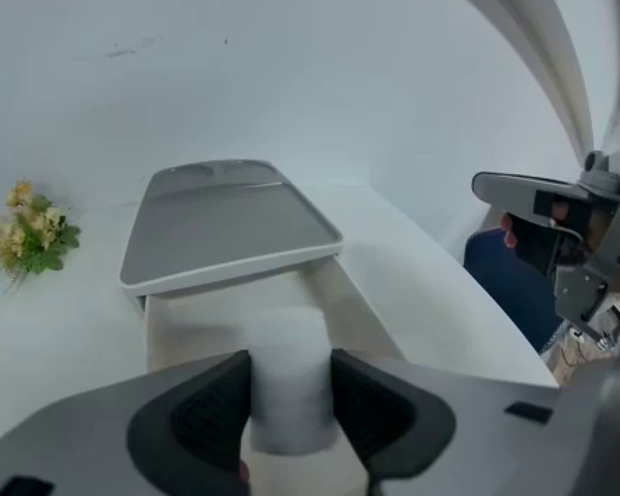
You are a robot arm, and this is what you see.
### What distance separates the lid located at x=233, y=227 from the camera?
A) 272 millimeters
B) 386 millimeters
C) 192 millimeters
C

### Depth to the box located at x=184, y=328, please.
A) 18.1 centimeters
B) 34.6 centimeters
A

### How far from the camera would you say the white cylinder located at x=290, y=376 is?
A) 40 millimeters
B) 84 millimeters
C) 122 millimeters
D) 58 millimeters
B

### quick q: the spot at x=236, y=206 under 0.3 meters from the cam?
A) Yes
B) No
A

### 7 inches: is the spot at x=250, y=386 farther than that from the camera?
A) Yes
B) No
B

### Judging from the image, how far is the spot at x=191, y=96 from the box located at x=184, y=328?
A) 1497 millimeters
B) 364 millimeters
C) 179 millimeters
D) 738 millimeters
B

